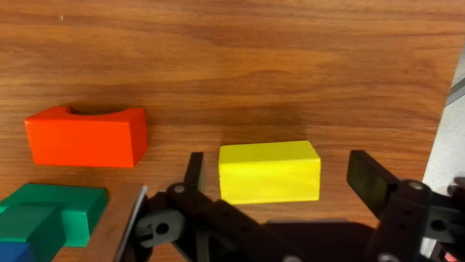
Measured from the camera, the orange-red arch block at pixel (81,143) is 15.5 cm away.
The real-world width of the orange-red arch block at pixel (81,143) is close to 3.1 cm.
